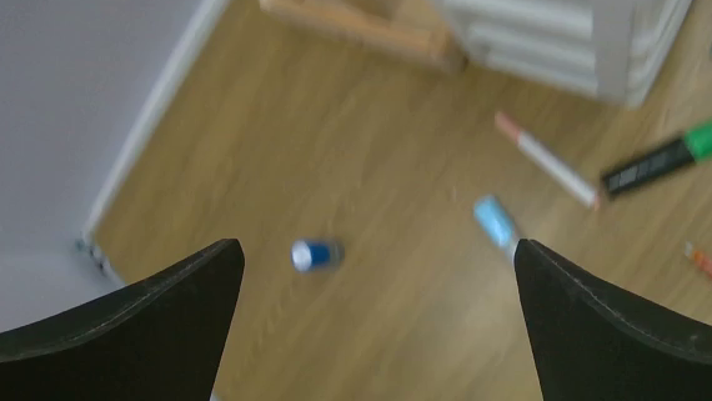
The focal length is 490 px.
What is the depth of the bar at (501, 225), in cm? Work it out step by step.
Physical span ≈ 2.7 cm
Edge pixels: (487, 236), (511, 218)
Apparent span = √((511 − 487)² + (236 − 218)²) = 30 px
Depth = focal length × physical span ÷ apparent span = 490 × 2.7 ÷ 30 = 44.1 cm
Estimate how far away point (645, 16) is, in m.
0.264
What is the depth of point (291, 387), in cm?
53.5
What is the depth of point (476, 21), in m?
0.380
